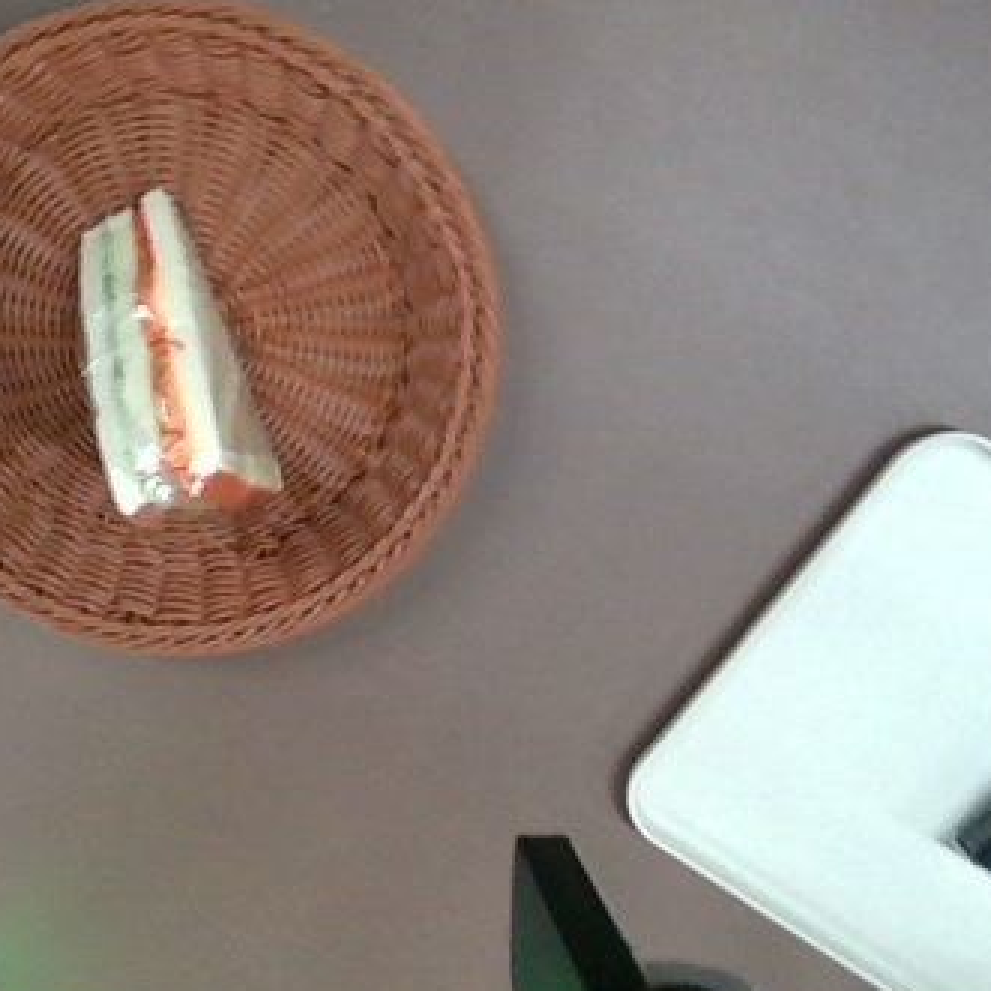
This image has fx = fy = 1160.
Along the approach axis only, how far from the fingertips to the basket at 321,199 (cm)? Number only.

39.8

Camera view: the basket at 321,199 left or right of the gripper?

right

